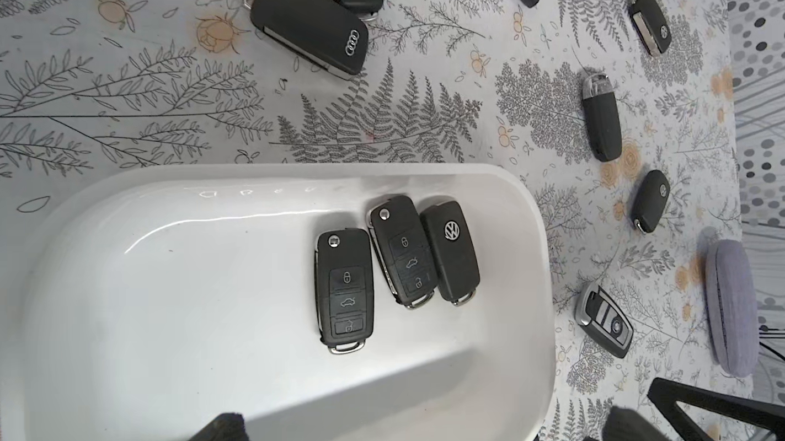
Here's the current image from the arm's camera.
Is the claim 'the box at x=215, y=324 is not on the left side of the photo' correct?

no

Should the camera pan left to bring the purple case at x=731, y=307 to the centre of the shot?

no

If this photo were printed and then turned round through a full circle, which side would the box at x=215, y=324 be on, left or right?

left

